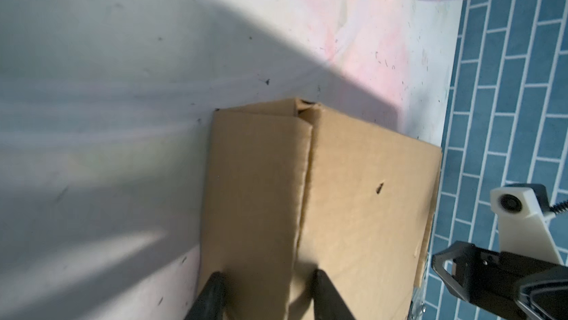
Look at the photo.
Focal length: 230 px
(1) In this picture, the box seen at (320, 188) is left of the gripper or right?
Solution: Right
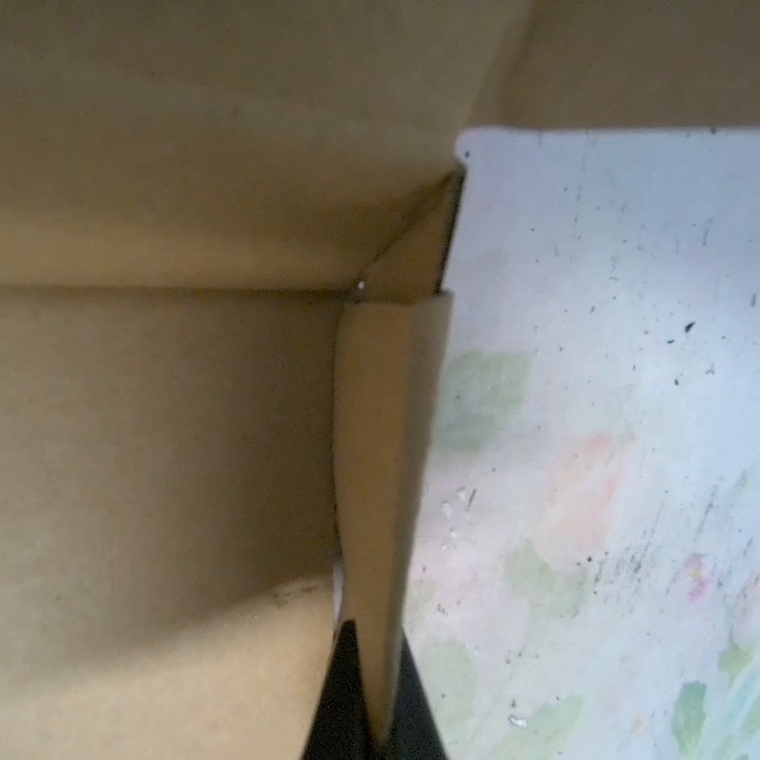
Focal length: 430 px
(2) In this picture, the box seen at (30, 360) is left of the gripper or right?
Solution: Left
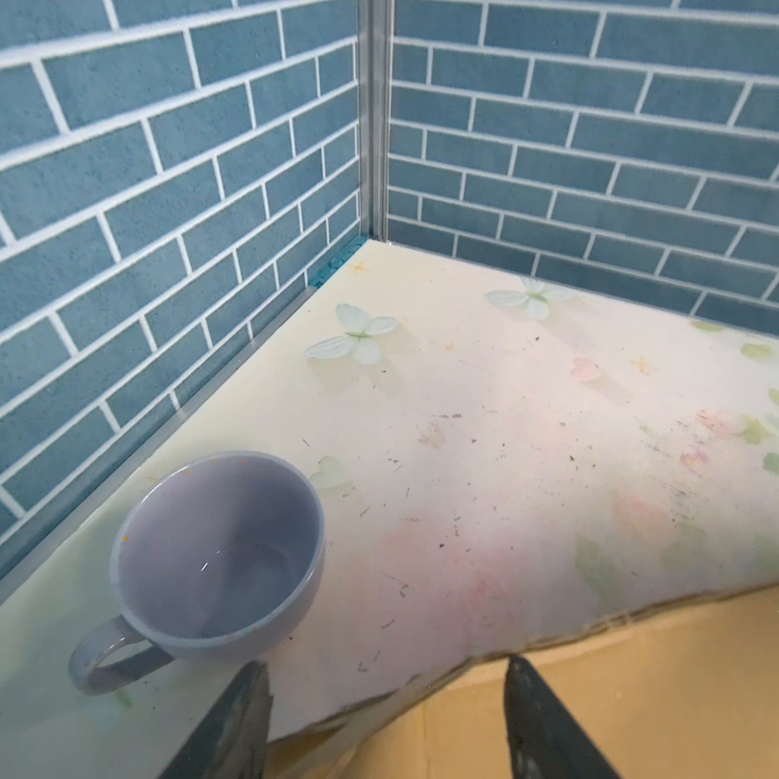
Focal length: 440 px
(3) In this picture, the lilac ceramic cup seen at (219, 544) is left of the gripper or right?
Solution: Left
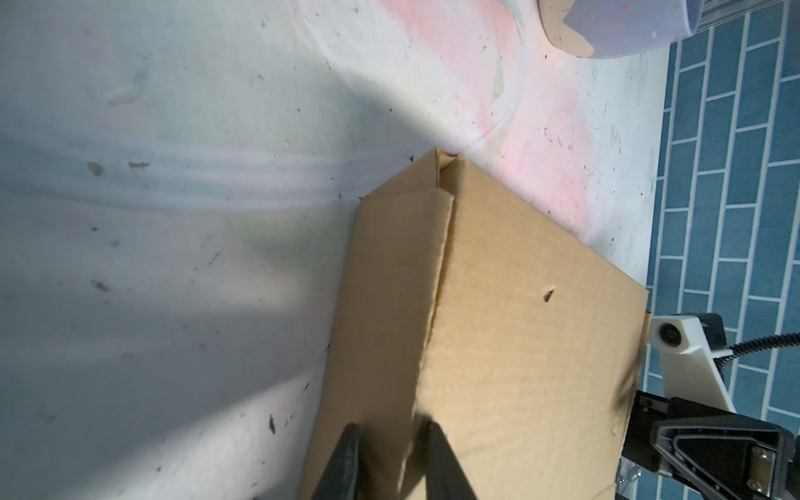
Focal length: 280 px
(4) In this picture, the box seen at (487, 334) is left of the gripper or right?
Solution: Right
